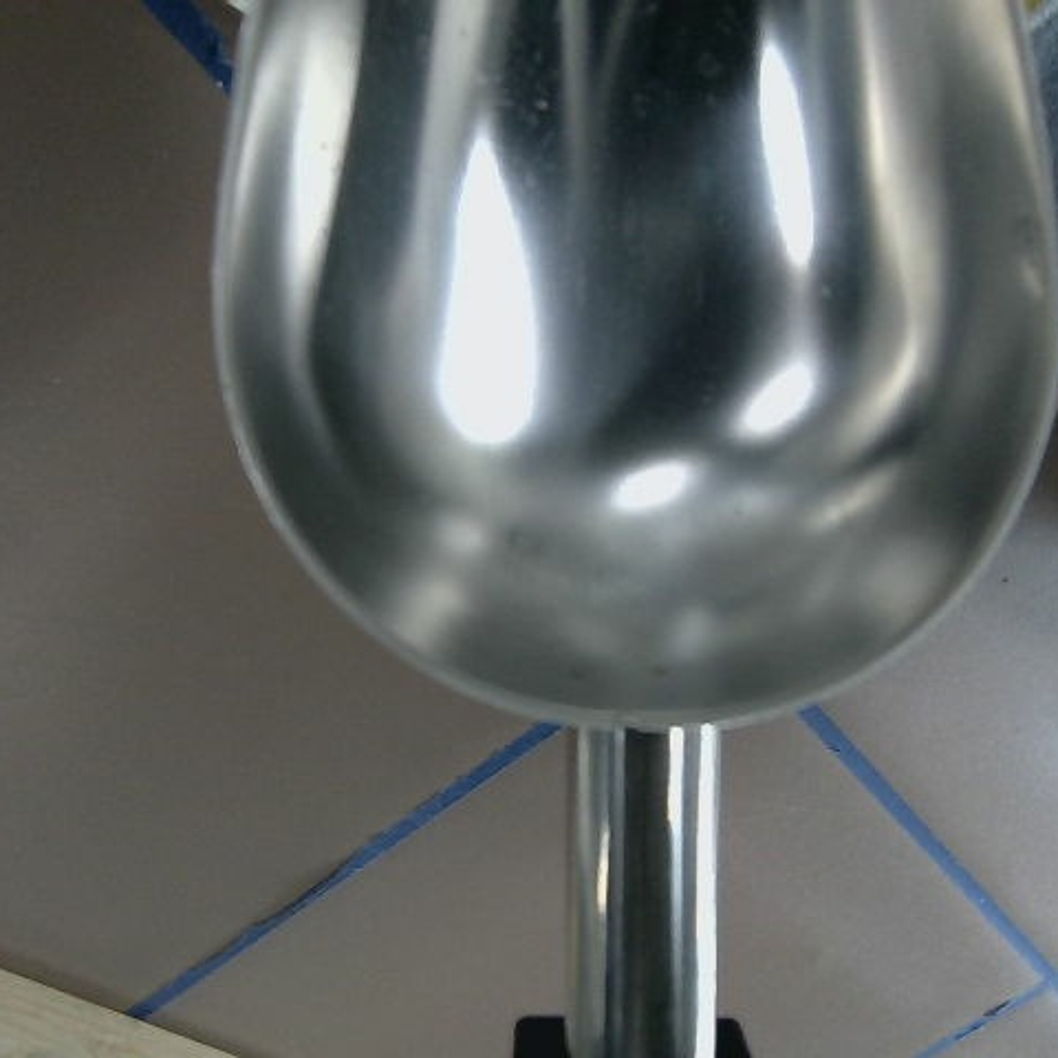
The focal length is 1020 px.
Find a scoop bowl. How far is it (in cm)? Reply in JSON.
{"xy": [642, 331], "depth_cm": 13.2}
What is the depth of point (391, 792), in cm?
43.8
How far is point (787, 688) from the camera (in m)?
0.122
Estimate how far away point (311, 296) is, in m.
0.132
